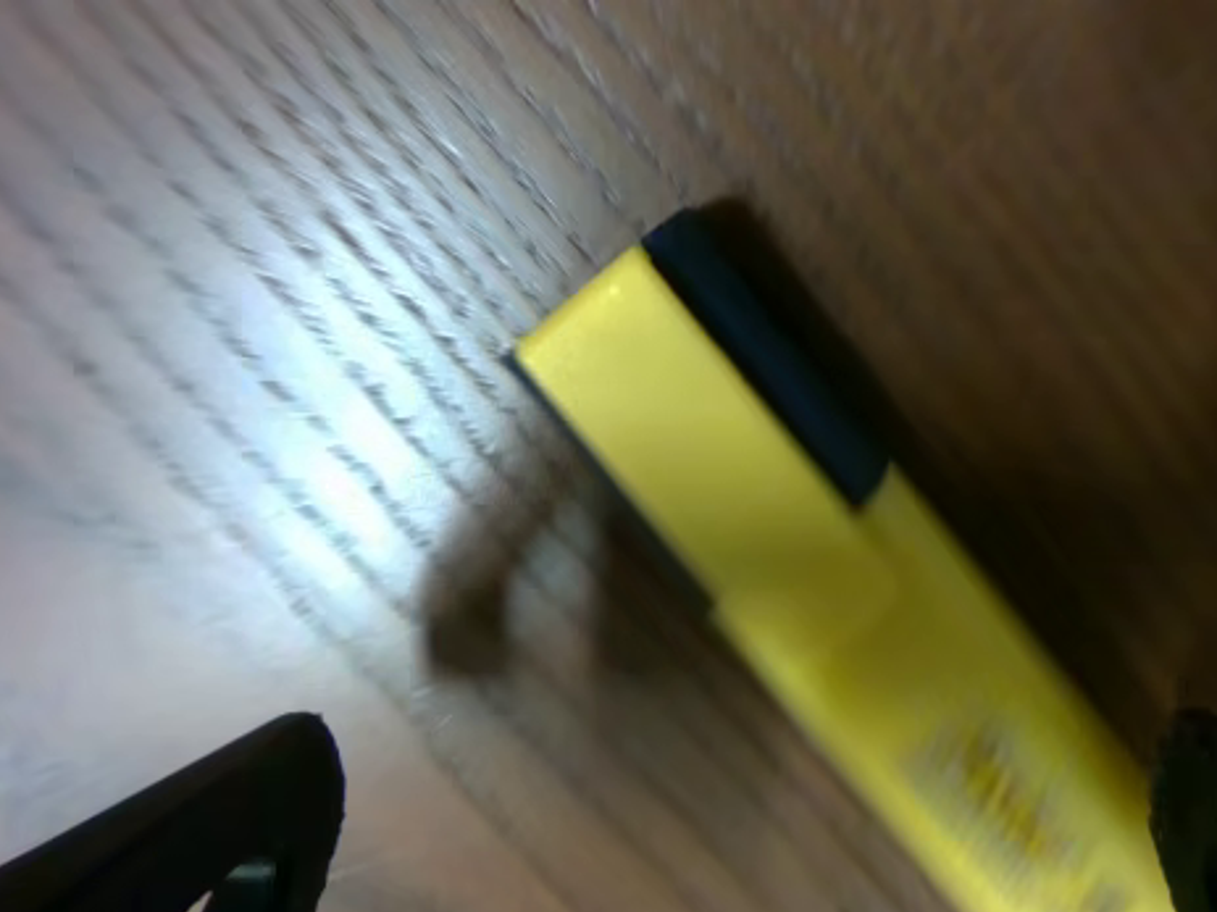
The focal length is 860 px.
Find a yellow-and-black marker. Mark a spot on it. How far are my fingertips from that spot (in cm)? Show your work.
Where the fingertips would meet: pixel (737, 782), depth ≈ 9.5 cm
Yellow-and-black marker: pixel (895, 655), depth ≈ 8.7 cm
Forward = object depth − fingertip depth = 8.7 − 9.5 = -0.8 cm
Right of the fingertips ≈ 1.6 cm
Down from the fingertips ≈ -1.6 cm
Distance = √(forward² + right² + down²) = √((-0.8)² + 1.6² + (-1.6)²) = 2.4 cm
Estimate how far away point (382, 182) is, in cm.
9.0
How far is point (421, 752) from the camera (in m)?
0.115
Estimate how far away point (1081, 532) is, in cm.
9.9
